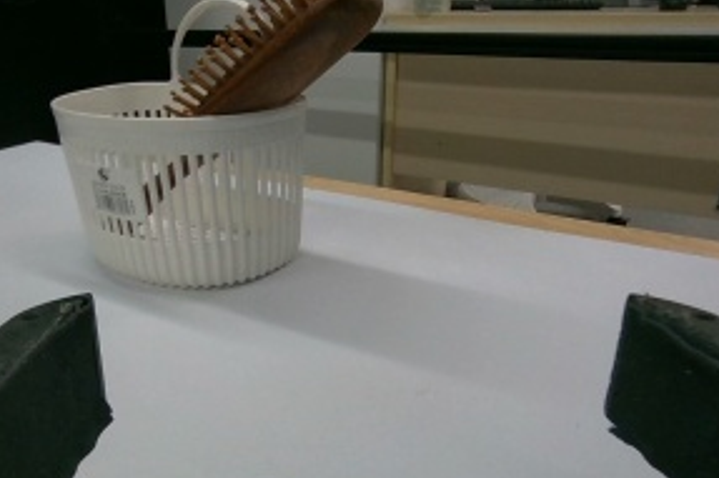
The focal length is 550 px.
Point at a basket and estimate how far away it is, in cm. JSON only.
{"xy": [186, 181], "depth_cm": 29.2}
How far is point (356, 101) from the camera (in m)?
1.508
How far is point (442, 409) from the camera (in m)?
0.225
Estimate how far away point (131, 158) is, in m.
0.286
